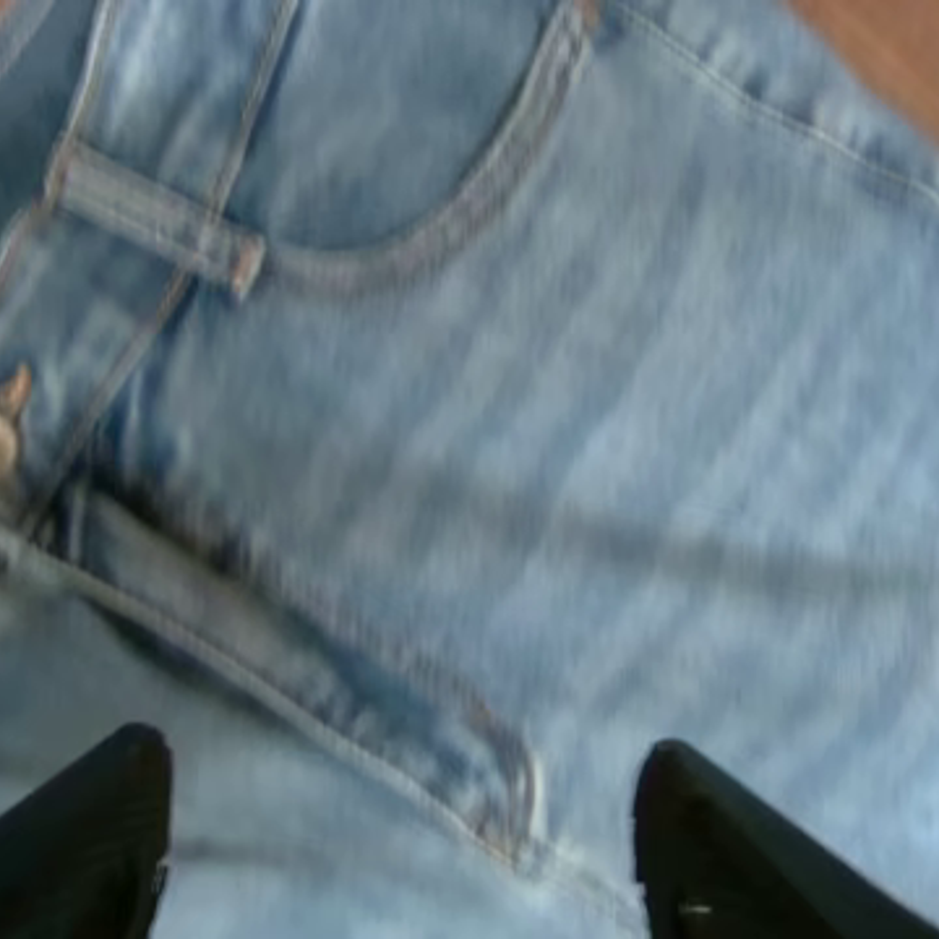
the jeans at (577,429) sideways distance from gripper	4.4 cm right
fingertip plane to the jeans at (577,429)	13.5 cm
